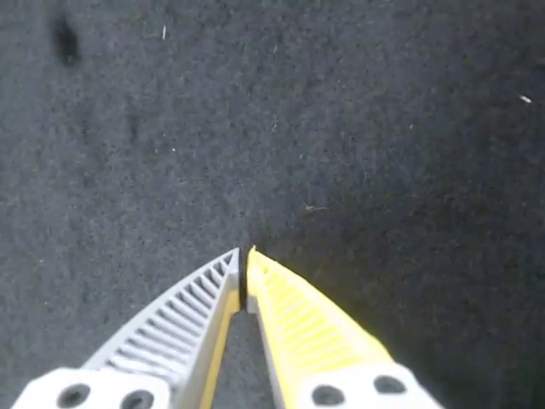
The point at x=25, y=217 or the point at x=461, y=61, which one's closer?
Answer:
The point at x=461, y=61.
Give the 3D distance separating the point at x=481, y=167 and the point at x=25, y=217.
Answer:
6.7 inches.
Find the real distance, not the image one, between the point at x=212, y=83 and the point at x=57, y=285.
Answer:
3.9 inches.
Camera-to-point at x=427, y=271 range?
Answer:
5.0 inches.
Tell me how far it is between the point at x=338, y=65 and the point at x=461, y=61.
Answer:
1.6 inches.
Estimate the distance from the camera to the point at x=481, y=167.
Answer:
5.0 inches.
How far from the camera would you say the point at x=338, y=65 is?
Answer:
5.4 inches.
What's the distance from my viewpoint to the point at x=57, y=285?
Answer:
5.9 inches.
